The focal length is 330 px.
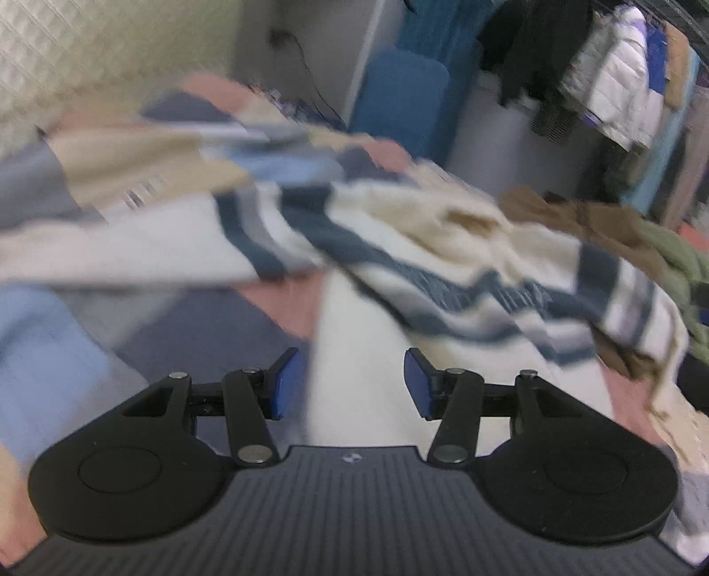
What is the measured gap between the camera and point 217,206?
1.431ft

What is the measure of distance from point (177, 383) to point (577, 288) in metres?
0.626

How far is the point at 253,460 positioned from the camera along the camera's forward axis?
57 millimetres

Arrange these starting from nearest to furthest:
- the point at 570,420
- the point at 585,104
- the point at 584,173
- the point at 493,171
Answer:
the point at 570,420, the point at 585,104, the point at 584,173, the point at 493,171

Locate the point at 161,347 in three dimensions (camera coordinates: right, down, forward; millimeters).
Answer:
(-188, 65, 278)

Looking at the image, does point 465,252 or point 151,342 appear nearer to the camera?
point 151,342

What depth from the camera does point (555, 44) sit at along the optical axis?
0.960 meters

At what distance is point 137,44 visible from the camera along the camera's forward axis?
0.591 metres

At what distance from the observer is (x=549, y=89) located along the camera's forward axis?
1.227 meters

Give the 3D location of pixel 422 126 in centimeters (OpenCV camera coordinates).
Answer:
(31.6, -74.2, 145.9)

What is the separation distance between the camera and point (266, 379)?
0.102 metres

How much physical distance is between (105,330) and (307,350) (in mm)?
219

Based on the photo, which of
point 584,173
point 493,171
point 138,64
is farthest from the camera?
point 493,171

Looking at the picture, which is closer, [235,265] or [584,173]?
[235,265]

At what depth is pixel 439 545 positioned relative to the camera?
3.7cm

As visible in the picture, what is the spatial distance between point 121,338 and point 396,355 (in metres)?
0.285

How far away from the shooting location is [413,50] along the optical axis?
1890mm

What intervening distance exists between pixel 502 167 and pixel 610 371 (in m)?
2.209

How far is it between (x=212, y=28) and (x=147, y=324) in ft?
3.629

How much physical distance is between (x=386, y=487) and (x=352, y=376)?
26.3 centimetres

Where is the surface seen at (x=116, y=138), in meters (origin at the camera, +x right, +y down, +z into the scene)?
(-0.340, -0.200, 0.348)

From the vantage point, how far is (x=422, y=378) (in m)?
0.110

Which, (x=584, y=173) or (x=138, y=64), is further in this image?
(x=584, y=173)
